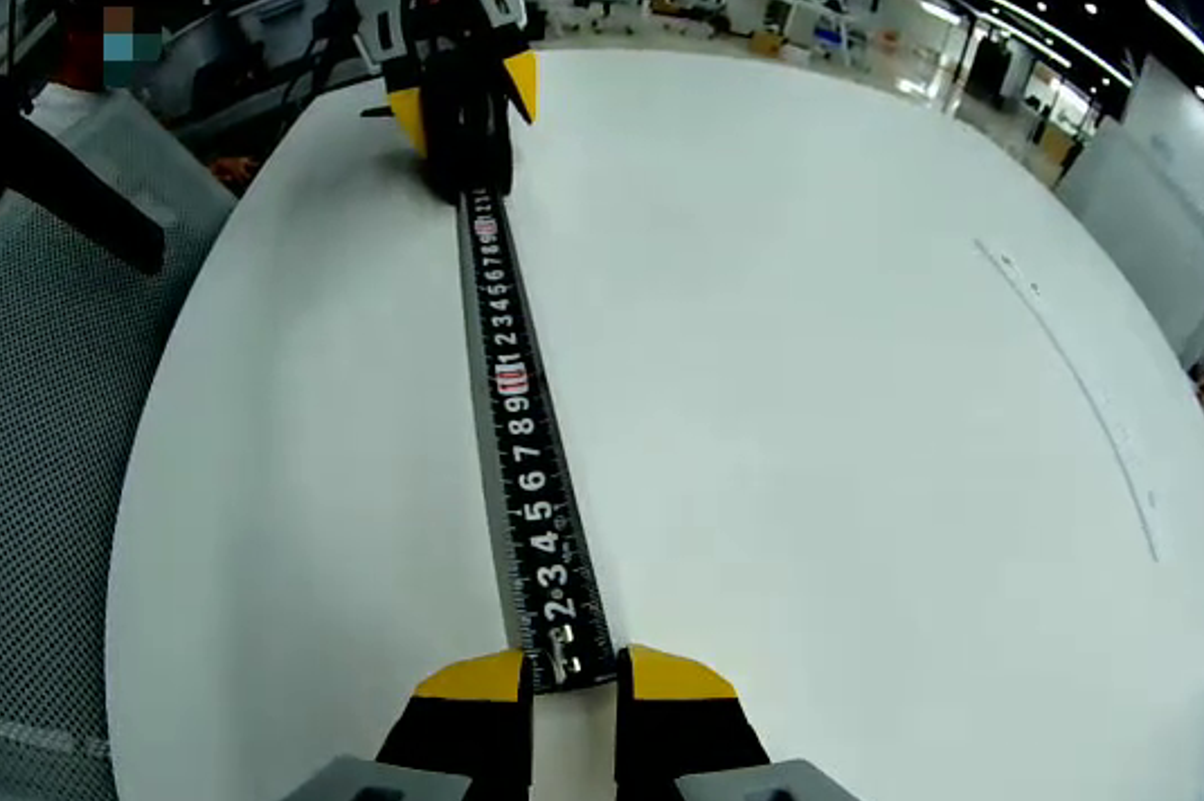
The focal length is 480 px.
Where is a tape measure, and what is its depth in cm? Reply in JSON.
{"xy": [550, 579], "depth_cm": 12.9}
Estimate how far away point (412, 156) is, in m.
0.28
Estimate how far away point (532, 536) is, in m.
0.14
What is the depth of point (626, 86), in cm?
35.5
